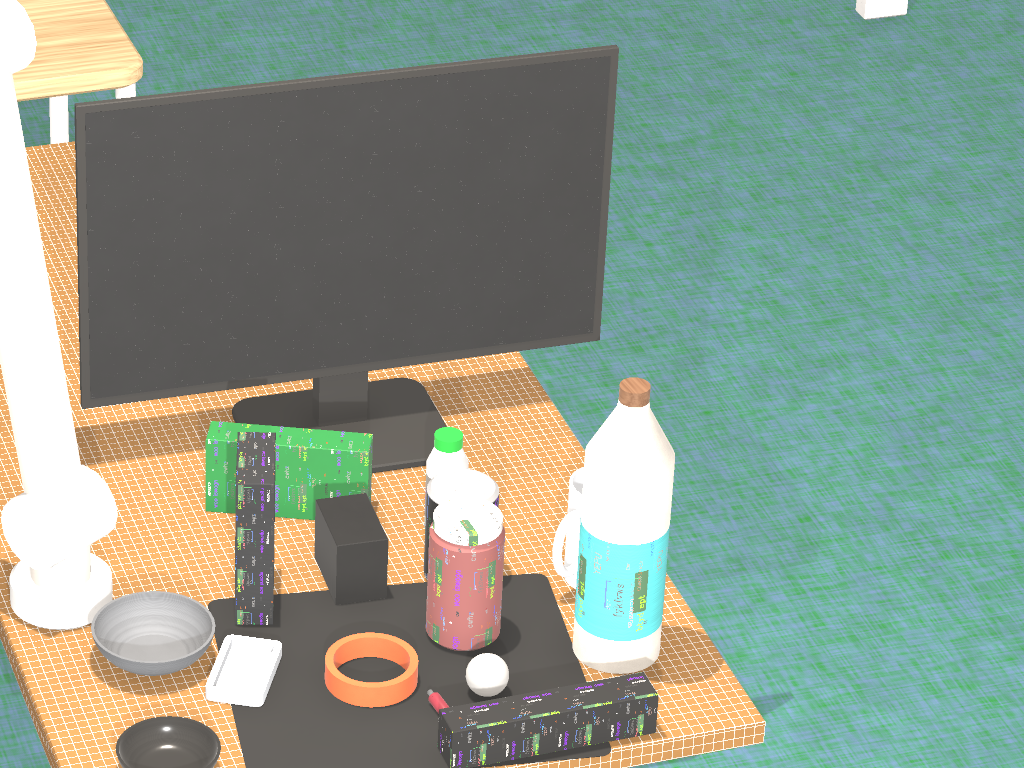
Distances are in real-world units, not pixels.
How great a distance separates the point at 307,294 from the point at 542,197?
27.3cm

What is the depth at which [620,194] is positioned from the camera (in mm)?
5792

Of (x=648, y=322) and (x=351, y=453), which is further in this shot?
(x=648, y=322)

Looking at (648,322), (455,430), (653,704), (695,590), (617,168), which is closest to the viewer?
(653,704)

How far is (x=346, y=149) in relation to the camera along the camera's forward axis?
12.523 ft

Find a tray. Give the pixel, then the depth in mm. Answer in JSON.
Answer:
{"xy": [243, 670], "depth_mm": 3624}

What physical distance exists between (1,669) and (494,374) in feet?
2.939

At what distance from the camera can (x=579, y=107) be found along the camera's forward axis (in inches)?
152.81

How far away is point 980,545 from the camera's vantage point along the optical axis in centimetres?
498.7

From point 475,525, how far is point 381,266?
1.348 feet

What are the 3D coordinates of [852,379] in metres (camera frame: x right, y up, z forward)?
(0.497, 0.007, 5.343)

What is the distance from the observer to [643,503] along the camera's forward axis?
11.639ft

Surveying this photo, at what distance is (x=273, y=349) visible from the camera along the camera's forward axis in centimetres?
391.7

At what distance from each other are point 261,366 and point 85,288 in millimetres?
226

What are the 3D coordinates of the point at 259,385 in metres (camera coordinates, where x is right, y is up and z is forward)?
(-0.272, -0.002, 3.936)

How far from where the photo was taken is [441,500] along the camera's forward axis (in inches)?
145.93

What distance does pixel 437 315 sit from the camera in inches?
155.96

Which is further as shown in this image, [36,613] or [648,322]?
[648,322]

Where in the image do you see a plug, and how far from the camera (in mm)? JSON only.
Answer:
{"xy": [436, 700], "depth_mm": 3581}
